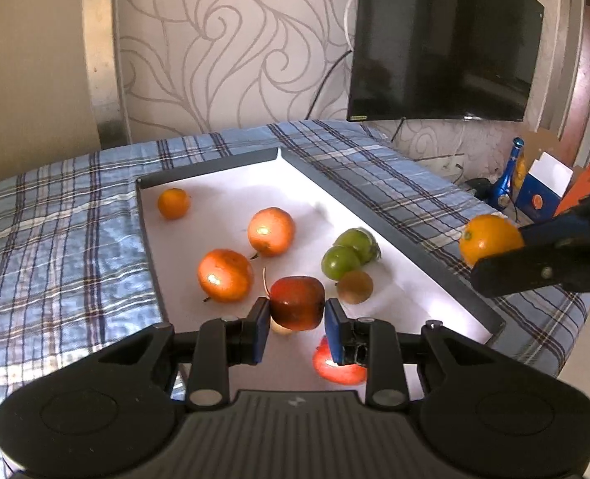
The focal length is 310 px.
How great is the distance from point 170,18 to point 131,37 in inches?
3.14

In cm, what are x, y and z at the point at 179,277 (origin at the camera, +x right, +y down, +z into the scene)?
(-9.4, 3.1, 24.0)

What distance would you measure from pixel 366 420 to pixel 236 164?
328 millimetres

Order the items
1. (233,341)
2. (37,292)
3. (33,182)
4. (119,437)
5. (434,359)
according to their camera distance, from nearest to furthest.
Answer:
(119,437) → (434,359) → (233,341) → (37,292) → (33,182)

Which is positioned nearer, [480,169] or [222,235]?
[222,235]

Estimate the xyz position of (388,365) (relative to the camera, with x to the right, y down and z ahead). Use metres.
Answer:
(0.025, 0.034, 0.075)

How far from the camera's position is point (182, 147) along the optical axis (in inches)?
17.06

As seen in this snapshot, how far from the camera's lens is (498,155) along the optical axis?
117.3 cm

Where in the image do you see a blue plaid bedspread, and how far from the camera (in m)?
(50,230), 0.285 m

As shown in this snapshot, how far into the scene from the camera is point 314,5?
0.522m

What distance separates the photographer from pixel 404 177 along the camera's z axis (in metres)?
0.406

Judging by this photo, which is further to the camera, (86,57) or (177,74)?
(177,74)

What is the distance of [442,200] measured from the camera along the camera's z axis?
366 mm

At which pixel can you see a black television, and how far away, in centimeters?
(444,48), 61.7 centimeters

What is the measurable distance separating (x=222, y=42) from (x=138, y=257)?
468mm

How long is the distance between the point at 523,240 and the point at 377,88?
601 millimetres

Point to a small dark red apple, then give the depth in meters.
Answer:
[298,303], 0.150 meters

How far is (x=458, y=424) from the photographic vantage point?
48 mm

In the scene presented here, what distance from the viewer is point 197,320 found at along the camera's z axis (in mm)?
204

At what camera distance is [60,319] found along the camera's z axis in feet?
0.645

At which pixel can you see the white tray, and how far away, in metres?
[224,168], 0.341 metres

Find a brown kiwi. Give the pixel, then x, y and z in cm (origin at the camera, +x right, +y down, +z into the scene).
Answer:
(355, 287), at (4.2, 3.4, 21.2)
